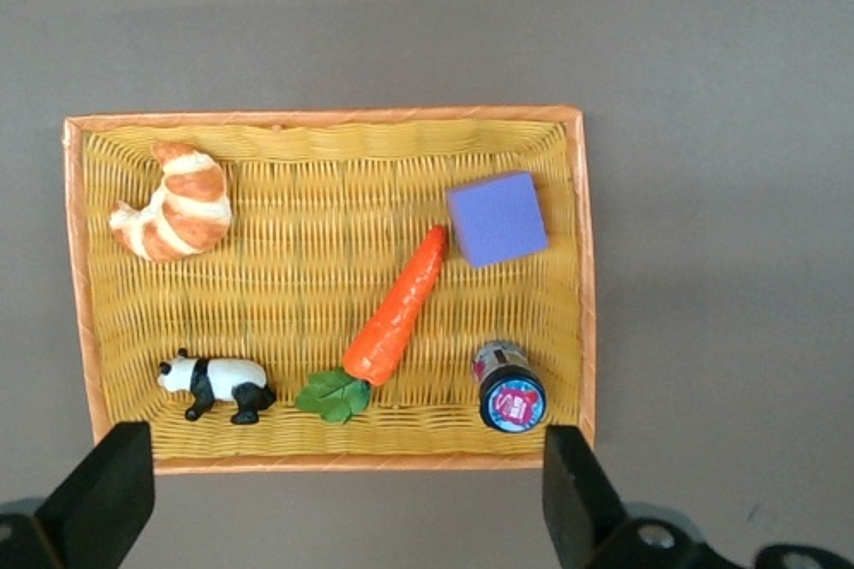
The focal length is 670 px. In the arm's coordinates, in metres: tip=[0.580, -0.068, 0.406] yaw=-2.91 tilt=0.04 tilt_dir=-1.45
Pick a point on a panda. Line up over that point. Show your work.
Panda: at (222, 377)
Where the gripper would land: (376, 261)
Error right in the picture ≈ -0.128 m
Error up in the picture ≈ -0.090 m
Picture right, in the arm's axes = (cos(yaw), sin(yaw)) = (cos(-2.91), sin(-2.91)) = (-0.973, -0.230)
Picture up, in the arm's axes = (-sin(yaw), cos(yaw)) = (0.230, -0.973)
Move = error right · picture right + error up · picture up = -0.128 · (-0.973, -0.230) + (-0.090) · (0.230, -0.973) = (0.104, 0.117) m
Target = tip + move = (0.580, -0.068) + (0.104, 0.117) = (0.684, 0.049) m
Length of the move = √(0.104² + 0.117²) = 0.157 m
Lined up before moving (within 0.02 m)? 0.157 ≥ 0.02, so no
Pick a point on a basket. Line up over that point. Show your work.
Basket: at (336, 192)
Where the gripper would land: (376, 261)
Error right in the picture ≈ -0.032 m
Error up in the picture ≈ 0.059 m
Picture right, in the arm's axes = (cos(yaw), sin(yaw)) = (cos(-2.91), sin(-2.91)) = (-0.973, -0.230)
Picture up, in the arm's axes = (-sin(yaw), cos(yaw)) = (0.230, -0.973)
Move = error right · picture right + error up · picture up = -0.032 · (-0.973, -0.230) + 0.059 · (0.230, -0.973) = (0.045, -0.050) m
Target = tip + move = (0.580, -0.068) + (0.045, -0.050) = (0.625, -0.118) m
Length of the move = √(0.045² + (-0.050)²) = 0.067 m
Lined up before moving (within 0.02 m)? 0.067 ≥ 0.02, so no
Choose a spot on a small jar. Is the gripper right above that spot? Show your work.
Small jar: at (511, 393)
Where the gripper would land: (376, 261)
Error right in the picture ≈ 0.099 m
Error up in the picture ≈ -0.089 m
Picture right, in the arm's axes = (cos(yaw), sin(yaw)) = (cos(-2.91), sin(-2.91)) = (-0.973, -0.230)
Picture up, in the arm's axes = (-sin(yaw), cos(yaw)) = (0.230, -0.973)
Move = error right · picture right + error up · picture up = 0.099 · (-0.973, -0.230) + (-0.089) · (0.230, -0.973) = (-0.117, 0.064) m
Target = tip + move = (0.580, -0.068) + (-0.117, 0.064) = (0.463, -0.004) m
Length of the move = √((-0.117)² + 0.064²) = 0.133 m
Lined up (within 0.02 m)? 0.133 ≥ 0.02, so no
